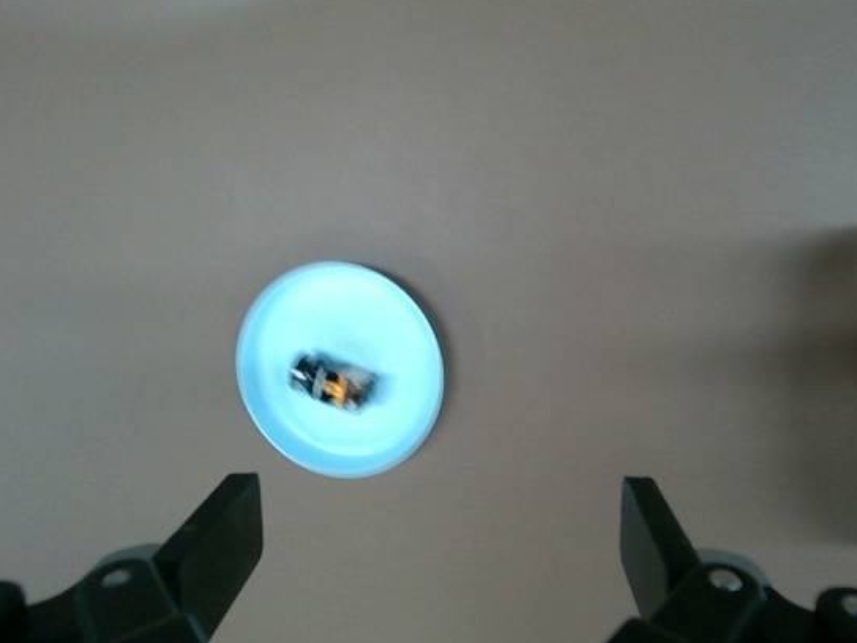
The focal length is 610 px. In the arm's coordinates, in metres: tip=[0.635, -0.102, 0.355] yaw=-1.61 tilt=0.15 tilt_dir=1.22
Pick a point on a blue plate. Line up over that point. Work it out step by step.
Blue plate: at (340, 312)
Where the gripper would land: (530, 335)
Error right in the image ≈ -0.164 m
Error up in the image ≈ 0.022 m
Image right, in the arm's axes = (cos(yaw), sin(yaw)) = (cos(-1.61), sin(-1.61)) = (-0.039, -0.999)
Image up, in the arm's axes = (-sin(yaw), cos(yaw)) = (0.999, -0.039)
Move = error right × image right + error up × image up = -0.164 × (-0.039, -0.999) + 0.022 × (0.999, -0.039) = (0.028, 0.163) m
Target = tip + move = (0.635, -0.102) + (0.028, 0.163) = (0.663, 0.061) m
Distance to move = √(0.028² + 0.163²) = 0.165 m
Lined up before moving (within 0.02 m)? 0.165 ≥ 0.02, so no
